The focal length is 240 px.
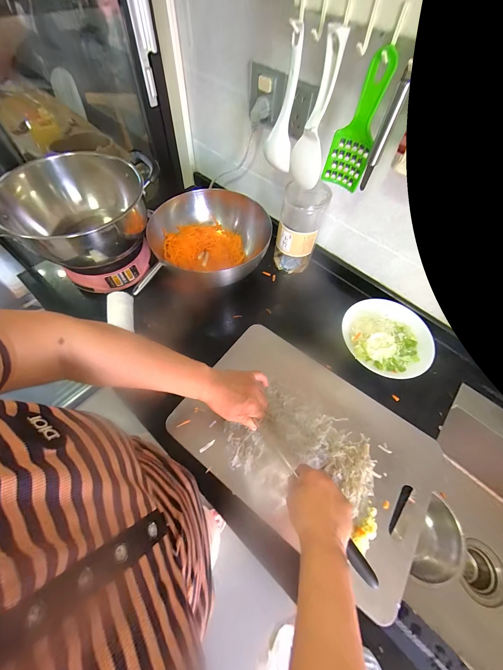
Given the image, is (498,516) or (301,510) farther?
(498,516)

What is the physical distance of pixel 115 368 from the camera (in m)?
0.290

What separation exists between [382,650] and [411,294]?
611 millimetres

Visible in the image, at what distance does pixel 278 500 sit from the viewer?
1.312 feet

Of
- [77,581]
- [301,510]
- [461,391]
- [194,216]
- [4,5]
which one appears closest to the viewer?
[77,581]

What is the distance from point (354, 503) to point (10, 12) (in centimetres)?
182.5

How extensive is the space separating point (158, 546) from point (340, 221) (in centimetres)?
63.9

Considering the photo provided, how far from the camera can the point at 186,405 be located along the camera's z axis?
1.559 ft

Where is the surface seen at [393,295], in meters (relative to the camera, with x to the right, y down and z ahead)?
(0.341, -0.096, 0.589)

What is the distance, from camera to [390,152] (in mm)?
421

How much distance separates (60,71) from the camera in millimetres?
1162

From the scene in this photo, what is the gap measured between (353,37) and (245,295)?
473mm

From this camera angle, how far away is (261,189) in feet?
2.244

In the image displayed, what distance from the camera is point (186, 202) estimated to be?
0.581m

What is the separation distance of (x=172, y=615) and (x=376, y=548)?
35.8 centimetres

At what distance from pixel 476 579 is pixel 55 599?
0.828m

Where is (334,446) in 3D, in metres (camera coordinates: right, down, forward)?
(0.153, 0.205, 0.452)

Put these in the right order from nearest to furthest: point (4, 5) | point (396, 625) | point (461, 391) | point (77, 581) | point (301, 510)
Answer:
point (77, 581), point (301, 510), point (396, 625), point (461, 391), point (4, 5)

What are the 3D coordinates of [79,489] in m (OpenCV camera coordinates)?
(-0.123, 0.111, 0.175)

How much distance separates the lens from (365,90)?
1.095ft

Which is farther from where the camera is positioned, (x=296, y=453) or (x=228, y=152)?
(x=228, y=152)

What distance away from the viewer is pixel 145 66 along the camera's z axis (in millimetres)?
579

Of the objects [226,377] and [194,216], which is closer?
[226,377]
